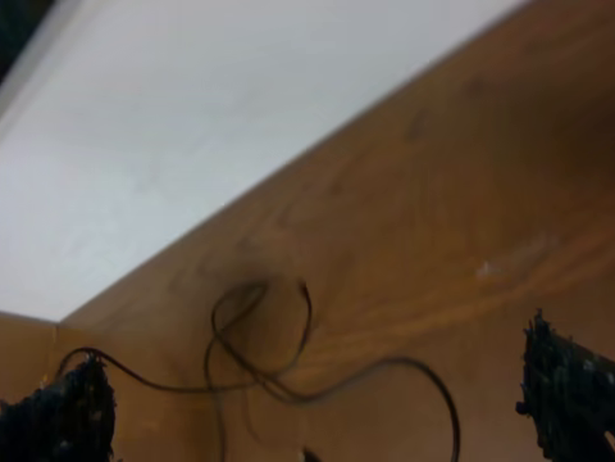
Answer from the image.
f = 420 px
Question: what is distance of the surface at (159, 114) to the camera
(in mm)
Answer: The camera is 596 mm from the surface at (159, 114).

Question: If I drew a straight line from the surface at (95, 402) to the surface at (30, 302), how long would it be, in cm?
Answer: The distance is about 110.5 cm.

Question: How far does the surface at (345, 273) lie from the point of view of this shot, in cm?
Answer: I'd estimate 55.2 cm.

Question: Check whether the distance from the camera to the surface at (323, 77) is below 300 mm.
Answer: nope

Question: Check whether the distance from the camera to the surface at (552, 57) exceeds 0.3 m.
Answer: yep

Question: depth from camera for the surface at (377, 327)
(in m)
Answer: Its depth is about 0.494 m.

